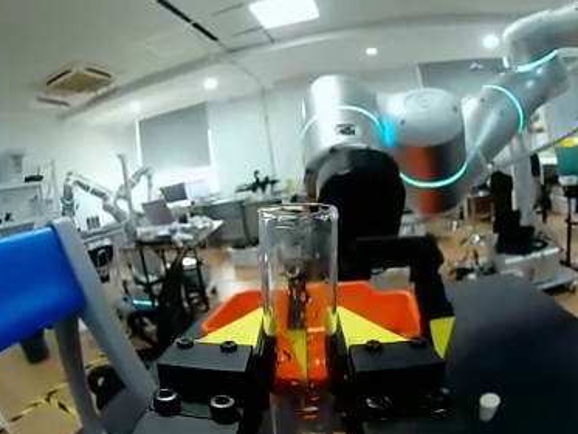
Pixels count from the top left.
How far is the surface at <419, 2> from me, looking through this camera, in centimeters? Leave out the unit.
272.9
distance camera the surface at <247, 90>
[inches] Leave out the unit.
198.7
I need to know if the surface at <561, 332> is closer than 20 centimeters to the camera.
No
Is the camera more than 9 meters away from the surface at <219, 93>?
No
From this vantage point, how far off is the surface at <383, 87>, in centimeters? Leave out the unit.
477.4
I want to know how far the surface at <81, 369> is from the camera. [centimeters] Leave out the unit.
25.2
